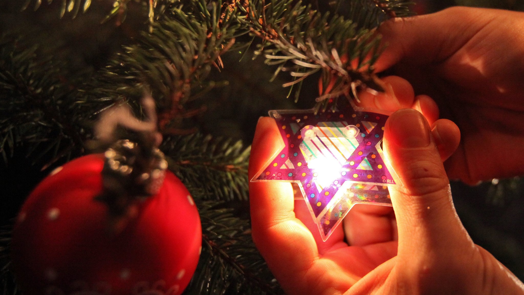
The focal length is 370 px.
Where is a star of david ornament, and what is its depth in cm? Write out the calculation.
Pixel: (332, 160)
Edge pixels: (269, 115), (389, 193)
Span in the image = √((389 - 269)² + (193 - 115)²) = 143 px
Real span ≈ 6.5 cm
Depth = focal length · real span / span in the image = 370 · 6.5 / 143 = 16.8 cm
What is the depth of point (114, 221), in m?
0.096
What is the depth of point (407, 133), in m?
0.147
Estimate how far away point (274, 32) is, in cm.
13.5
